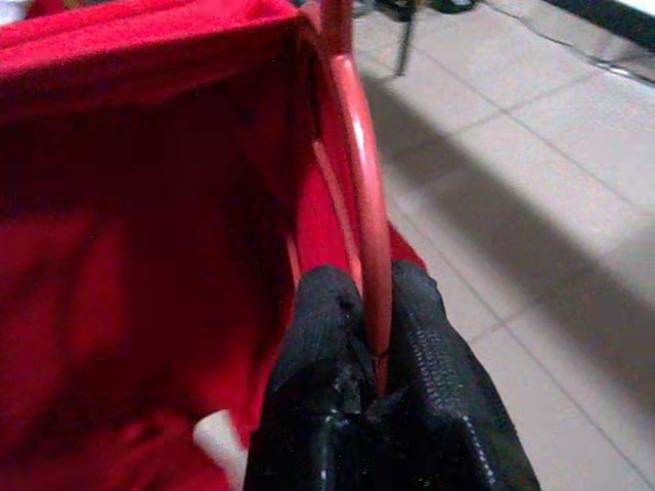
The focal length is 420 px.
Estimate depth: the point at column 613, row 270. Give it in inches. 36.6 in
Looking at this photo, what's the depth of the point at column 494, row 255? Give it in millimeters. 954 mm
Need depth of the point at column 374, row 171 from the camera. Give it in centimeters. 6.4 cm
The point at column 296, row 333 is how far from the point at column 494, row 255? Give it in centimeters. 97.0 cm
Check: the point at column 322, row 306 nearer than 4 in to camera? yes
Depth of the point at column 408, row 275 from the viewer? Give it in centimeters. 7.8 cm
